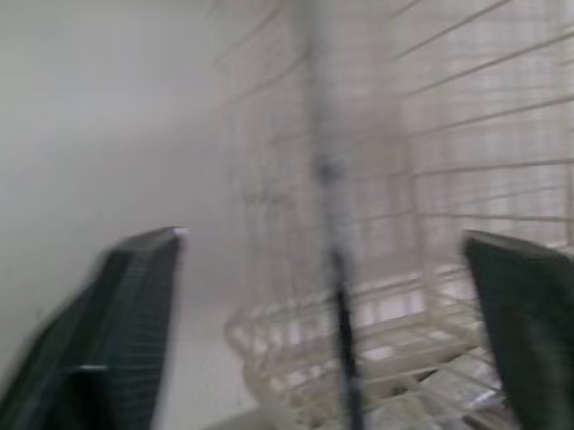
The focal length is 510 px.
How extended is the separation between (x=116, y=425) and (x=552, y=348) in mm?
62

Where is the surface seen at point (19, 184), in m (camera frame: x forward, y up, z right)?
(0.142, 0.009, -0.076)

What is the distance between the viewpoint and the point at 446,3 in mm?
183

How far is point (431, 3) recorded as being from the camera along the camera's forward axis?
18.1cm

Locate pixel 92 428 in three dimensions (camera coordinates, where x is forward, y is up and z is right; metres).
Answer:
(0.065, -0.028, -0.025)

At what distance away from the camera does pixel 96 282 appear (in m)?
0.07

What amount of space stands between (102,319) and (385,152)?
133 millimetres

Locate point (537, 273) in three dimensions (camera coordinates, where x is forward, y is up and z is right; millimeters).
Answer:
(79, -9, 39)

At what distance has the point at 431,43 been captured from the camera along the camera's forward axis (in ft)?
0.60

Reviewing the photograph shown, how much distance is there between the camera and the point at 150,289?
0.257 ft

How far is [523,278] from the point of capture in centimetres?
8.3

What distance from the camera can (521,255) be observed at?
0.276 feet

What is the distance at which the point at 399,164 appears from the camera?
18.4 centimetres

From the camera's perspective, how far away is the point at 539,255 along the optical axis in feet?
0.27

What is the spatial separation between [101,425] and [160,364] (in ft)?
0.06
